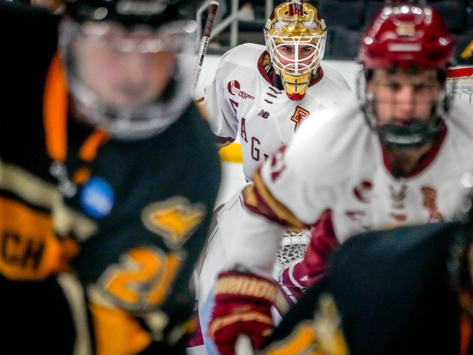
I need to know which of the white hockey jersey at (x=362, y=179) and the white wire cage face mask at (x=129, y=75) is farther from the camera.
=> the white hockey jersey
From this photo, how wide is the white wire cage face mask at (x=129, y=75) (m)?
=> 0.20 meters
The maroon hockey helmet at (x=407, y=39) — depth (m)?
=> 2.06 meters
